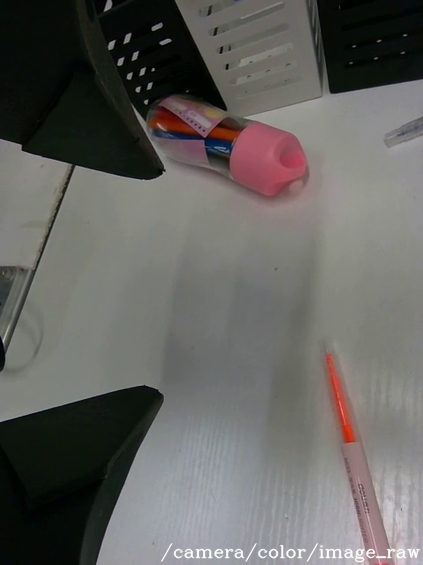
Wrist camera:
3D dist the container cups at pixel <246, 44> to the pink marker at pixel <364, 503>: 27.6 cm.
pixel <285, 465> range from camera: 18.3 cm.
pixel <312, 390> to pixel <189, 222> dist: 15.5 cm.
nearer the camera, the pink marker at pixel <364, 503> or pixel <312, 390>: The pink marker at pixel <364, 503>.
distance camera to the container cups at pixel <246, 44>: 23.0 cm.
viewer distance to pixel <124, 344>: 25.8 cm.
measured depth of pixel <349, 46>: 22.2 cm.
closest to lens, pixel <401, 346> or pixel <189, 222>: Pixel <401, 346>.
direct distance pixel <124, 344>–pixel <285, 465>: 13.7 cm.
